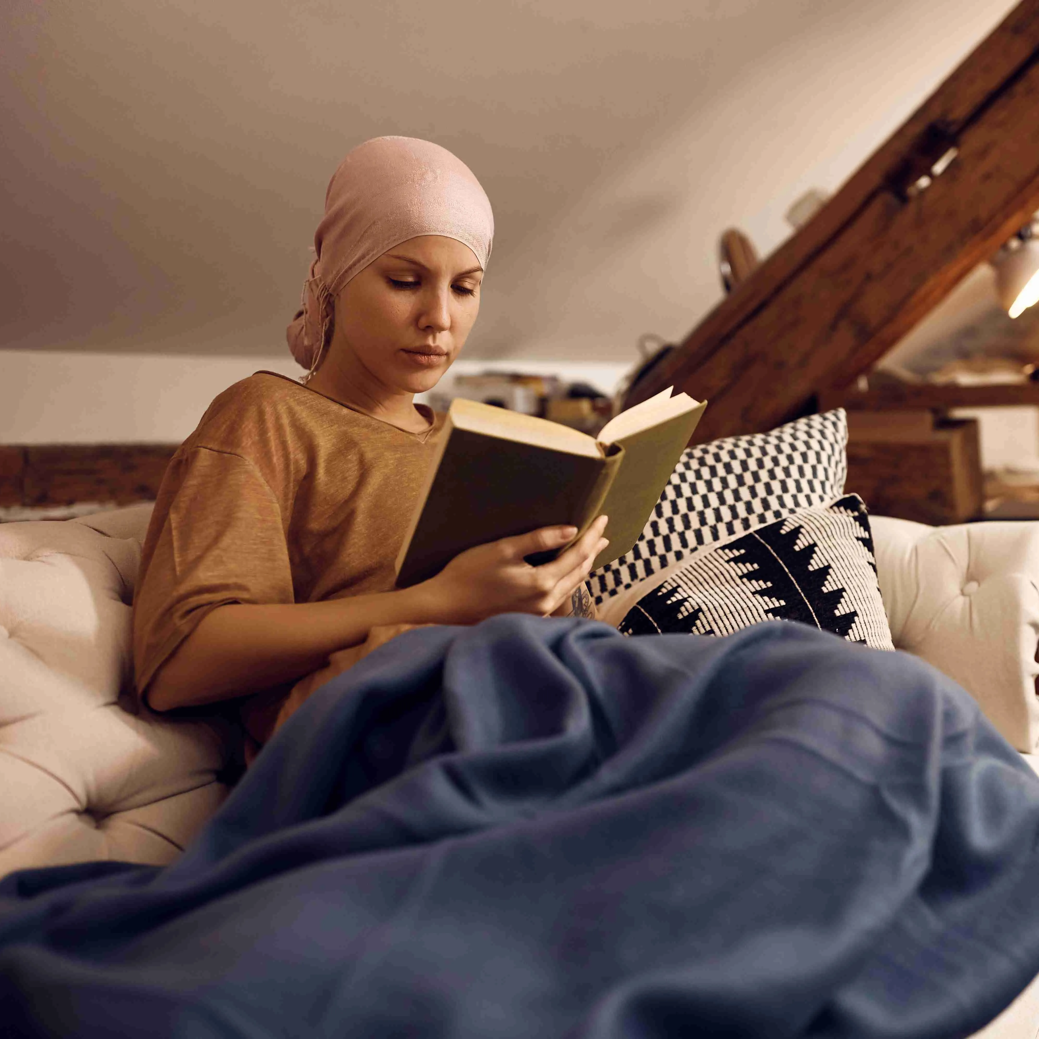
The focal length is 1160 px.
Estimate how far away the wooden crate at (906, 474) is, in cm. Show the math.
Edge pixels: (846, 477), (983, 476)
True span ~ 26.7 cm
Span in pixels = sqrt((983 - 846)**2 + (477 - 476)**2) = 137 px
Depth = focal length * true span / span in pixels = 1160 * 26.7 / 137 = 226.1 cm
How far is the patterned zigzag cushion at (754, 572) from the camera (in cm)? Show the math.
Edge pixels: (617, 625), (892, 642)
True span ~ 31.4 cm
Span in pixels = sqrt((892 - 617)**2 + (642 - 625)**2) = 276 px
Depth = focal length * true span / span in pixels = 1160 * 31.4 / 276 = 132.0 cm
